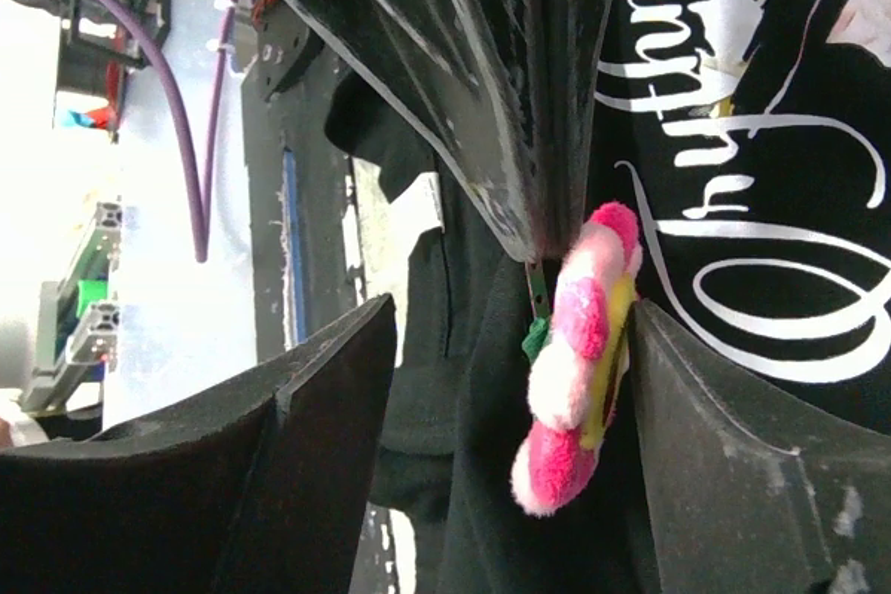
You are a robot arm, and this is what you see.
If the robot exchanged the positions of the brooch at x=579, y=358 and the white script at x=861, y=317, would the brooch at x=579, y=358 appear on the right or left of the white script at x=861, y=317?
Right
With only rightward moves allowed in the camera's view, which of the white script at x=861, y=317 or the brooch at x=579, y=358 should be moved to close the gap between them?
The brooch
